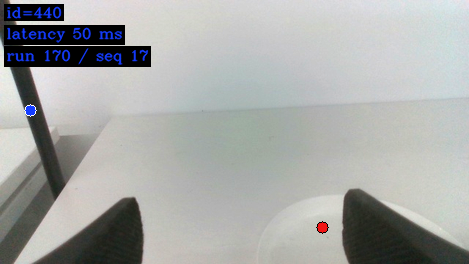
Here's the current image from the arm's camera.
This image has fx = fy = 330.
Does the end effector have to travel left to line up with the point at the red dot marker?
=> Nope
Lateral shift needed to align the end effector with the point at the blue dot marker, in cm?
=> 24.6 left
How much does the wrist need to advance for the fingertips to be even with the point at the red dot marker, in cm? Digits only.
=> 18.4
